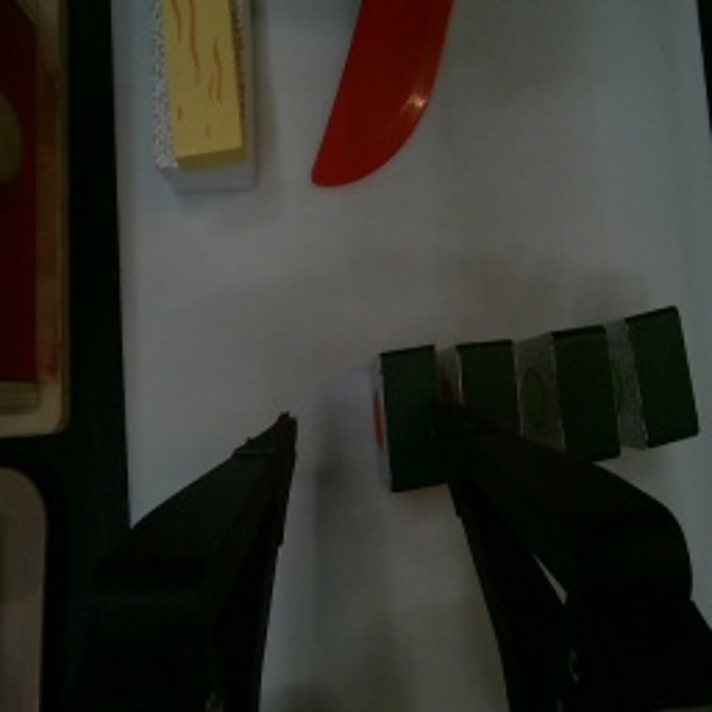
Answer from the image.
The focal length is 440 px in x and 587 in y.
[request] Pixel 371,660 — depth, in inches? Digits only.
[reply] 7
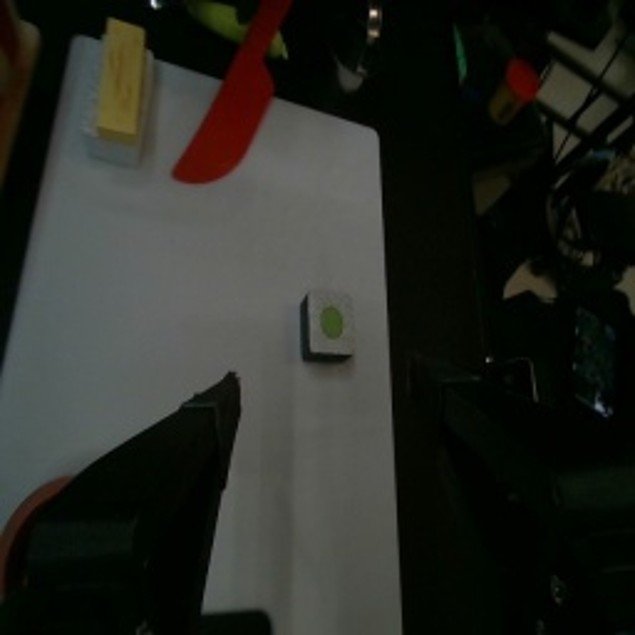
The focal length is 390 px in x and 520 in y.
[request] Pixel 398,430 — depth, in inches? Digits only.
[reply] 12
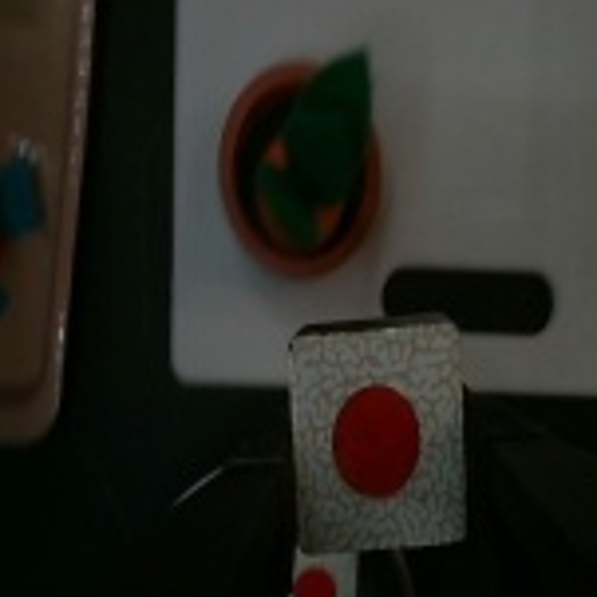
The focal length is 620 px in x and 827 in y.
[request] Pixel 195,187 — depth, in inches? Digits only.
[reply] 11
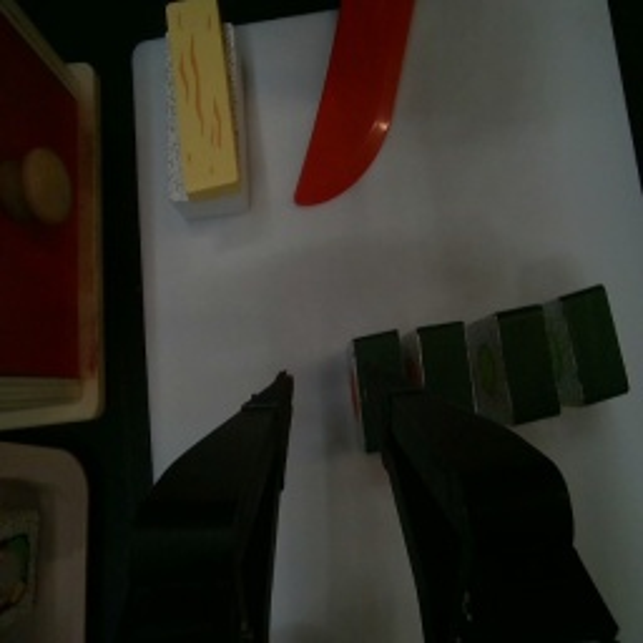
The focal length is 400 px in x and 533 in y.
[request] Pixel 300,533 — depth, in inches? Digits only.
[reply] 8
